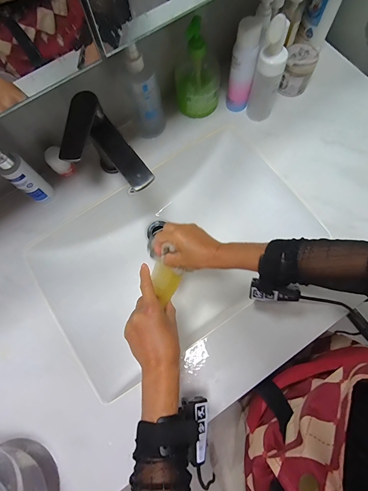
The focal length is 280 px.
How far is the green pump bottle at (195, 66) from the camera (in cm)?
50.6
